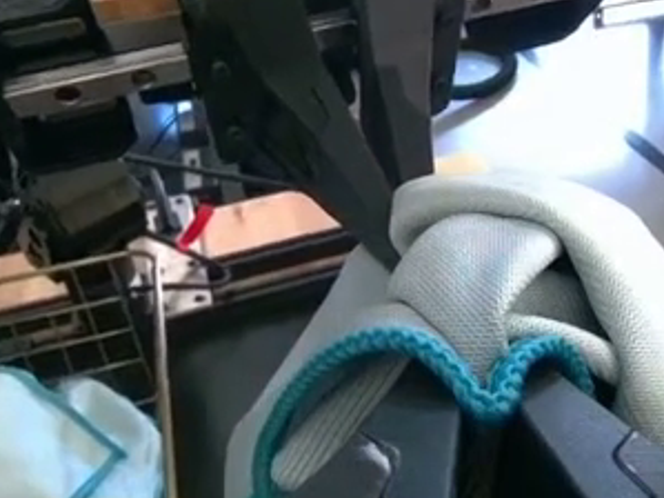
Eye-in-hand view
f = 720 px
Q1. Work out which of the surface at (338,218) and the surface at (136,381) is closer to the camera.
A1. surface at (338,218)

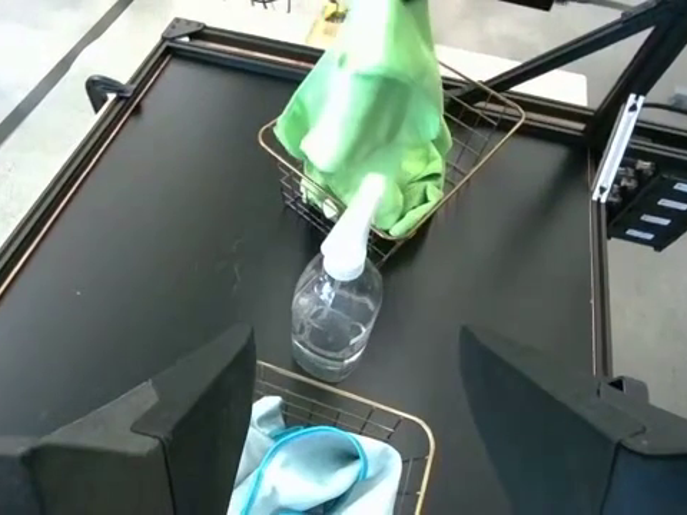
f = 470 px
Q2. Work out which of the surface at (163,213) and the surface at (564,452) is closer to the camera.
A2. surface at (564,452)

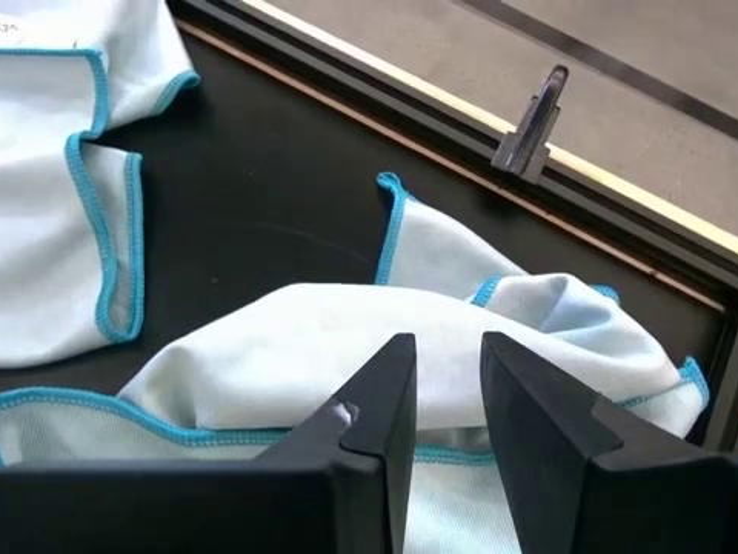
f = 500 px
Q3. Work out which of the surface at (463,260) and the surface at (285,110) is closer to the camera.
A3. surface at (463,260)

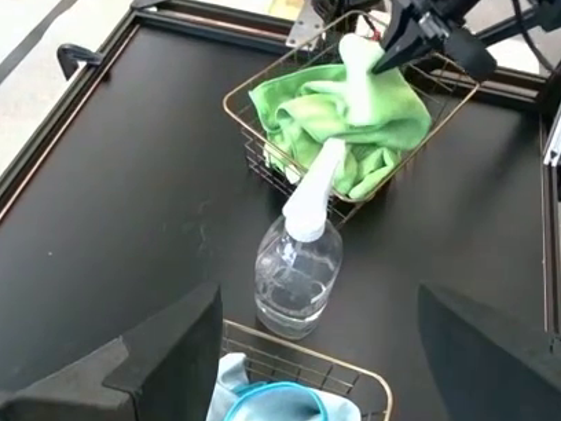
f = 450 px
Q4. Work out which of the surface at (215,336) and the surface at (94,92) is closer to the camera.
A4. surface at (215,336)

